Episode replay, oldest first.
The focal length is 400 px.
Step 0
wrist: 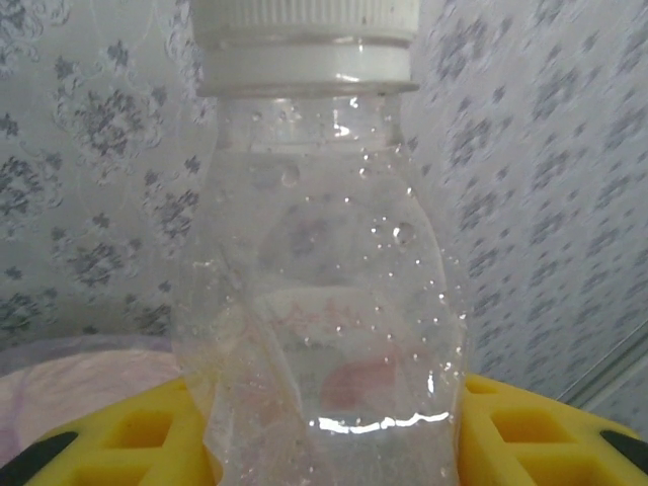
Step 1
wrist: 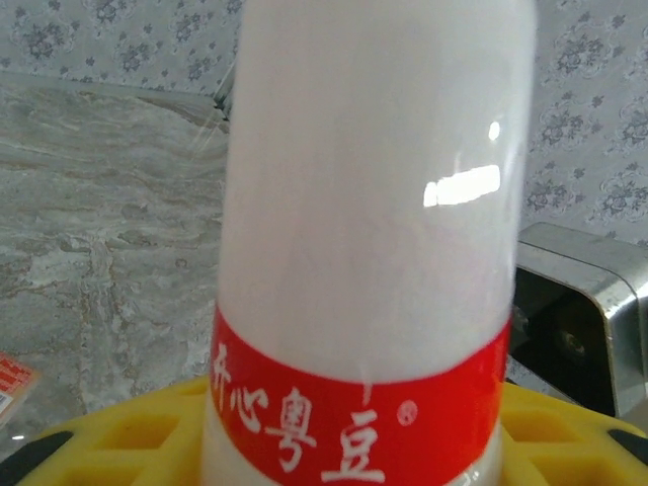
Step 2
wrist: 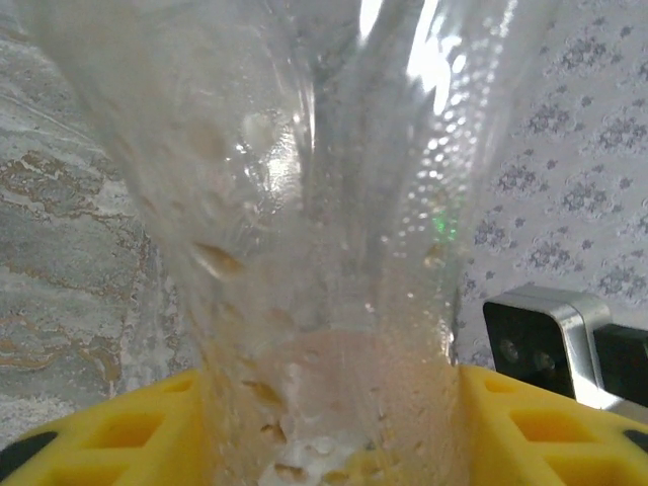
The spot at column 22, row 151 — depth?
10.1in
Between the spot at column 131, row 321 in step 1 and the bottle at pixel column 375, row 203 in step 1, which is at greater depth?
the spot at column 131, row 321 in step 1
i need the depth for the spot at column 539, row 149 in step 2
21.1in
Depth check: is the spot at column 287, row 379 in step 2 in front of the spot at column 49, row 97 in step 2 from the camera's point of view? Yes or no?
yes
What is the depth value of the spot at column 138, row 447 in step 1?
2.7in
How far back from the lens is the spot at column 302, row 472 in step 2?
2.5in
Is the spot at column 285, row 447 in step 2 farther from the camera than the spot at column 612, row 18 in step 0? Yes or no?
no
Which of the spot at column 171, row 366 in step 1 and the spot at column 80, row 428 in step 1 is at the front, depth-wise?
the spot at column 80, row 428 in step 1
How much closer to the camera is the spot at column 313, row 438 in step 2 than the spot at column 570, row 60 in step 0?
10.9in
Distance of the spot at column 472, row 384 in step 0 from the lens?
3.2in
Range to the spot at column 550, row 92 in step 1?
19.6in
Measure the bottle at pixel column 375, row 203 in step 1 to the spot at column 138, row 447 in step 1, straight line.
2.4in
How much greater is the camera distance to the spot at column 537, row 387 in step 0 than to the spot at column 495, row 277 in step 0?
10.3in
